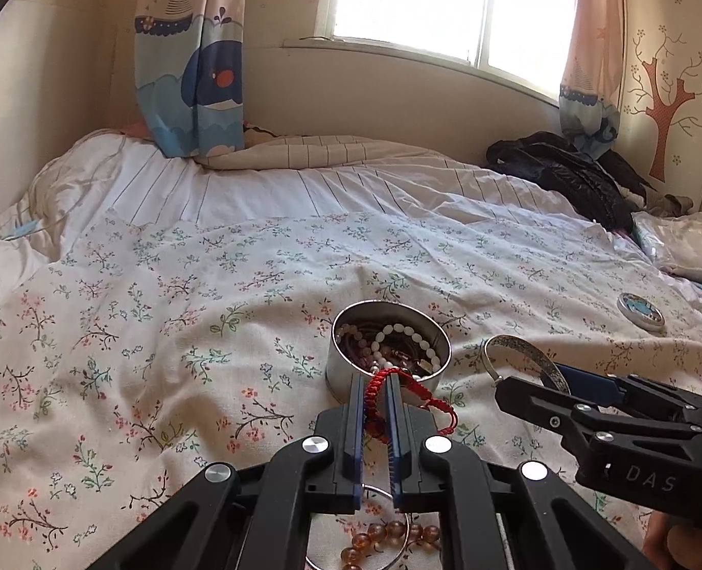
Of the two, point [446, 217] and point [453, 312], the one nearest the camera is point [453, 312].
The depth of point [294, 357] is 268 mm.
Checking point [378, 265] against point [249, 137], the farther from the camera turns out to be point [249, 137].
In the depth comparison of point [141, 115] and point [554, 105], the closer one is point [141, 115].
